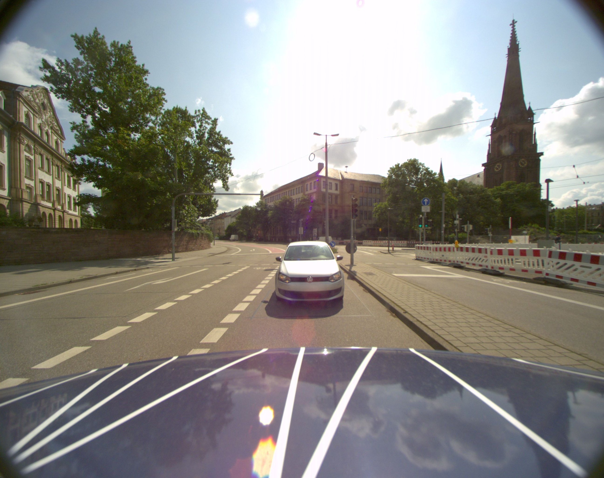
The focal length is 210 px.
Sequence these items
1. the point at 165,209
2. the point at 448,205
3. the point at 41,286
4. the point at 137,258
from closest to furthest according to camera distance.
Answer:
the point at 41,286
the point at 137,258
the point at 165,209
the point at 448,205

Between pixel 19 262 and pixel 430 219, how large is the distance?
57.0 meters

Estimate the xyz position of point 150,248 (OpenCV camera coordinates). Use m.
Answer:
(-14.08, 0.68, 19.52)

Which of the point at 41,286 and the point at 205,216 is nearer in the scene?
the point at 41,286

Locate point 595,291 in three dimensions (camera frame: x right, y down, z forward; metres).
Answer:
(8.05, 1.38, 5.84)

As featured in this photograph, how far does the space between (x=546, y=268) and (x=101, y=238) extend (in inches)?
1129

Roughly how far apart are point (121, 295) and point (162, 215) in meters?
14.4

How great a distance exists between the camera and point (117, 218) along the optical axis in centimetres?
1687

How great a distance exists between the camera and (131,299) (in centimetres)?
616

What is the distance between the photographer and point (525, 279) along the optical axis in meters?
9.00

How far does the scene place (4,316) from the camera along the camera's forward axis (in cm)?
502

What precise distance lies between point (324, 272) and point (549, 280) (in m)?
7.93

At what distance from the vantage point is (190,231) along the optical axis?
990 inches

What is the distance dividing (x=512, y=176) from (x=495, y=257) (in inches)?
4036

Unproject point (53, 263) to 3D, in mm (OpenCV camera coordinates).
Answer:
(-16100, 1425, 13679)

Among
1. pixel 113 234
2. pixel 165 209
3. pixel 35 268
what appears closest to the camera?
pixel 35 268

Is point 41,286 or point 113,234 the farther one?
point 113,234

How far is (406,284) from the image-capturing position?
717 cm

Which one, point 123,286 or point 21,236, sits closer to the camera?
point 123,286

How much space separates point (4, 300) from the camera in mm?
6504

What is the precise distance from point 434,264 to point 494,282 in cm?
550

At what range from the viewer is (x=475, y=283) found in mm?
7652

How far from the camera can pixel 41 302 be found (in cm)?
621
